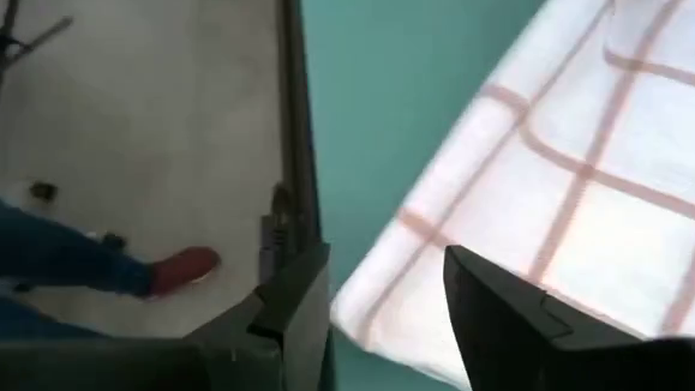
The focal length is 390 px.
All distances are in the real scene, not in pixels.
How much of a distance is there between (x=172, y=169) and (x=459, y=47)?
1038 mm

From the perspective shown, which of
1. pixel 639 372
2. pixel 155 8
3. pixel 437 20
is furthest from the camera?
pixel 155 8

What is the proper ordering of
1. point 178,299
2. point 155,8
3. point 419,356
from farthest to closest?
point 155,8 → point 178,299 → point 419,356

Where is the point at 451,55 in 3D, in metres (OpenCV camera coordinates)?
(0.068, -0.091, 0.252)

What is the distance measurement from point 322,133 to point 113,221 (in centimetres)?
107.2

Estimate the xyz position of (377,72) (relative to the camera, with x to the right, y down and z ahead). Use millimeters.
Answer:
(20, -83, 263)

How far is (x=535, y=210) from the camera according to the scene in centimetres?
20.7

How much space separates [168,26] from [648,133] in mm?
1454

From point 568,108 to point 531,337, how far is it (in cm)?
19.7

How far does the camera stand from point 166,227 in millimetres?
1057

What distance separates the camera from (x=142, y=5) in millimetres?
1388

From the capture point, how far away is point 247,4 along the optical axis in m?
1.25

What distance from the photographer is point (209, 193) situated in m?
1.06

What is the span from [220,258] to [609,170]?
0.92m

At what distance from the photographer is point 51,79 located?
1380mm

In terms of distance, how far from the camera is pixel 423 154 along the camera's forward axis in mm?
234

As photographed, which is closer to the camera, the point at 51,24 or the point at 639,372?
the point at 639,372

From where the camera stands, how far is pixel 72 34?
1.44 metres

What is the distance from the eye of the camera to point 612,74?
0.717 ft

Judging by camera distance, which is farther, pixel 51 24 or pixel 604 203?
pixel 51 24

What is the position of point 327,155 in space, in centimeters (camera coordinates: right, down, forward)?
(-1.3, -2.6, 25.1)

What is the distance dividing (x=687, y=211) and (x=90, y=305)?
122.6cm
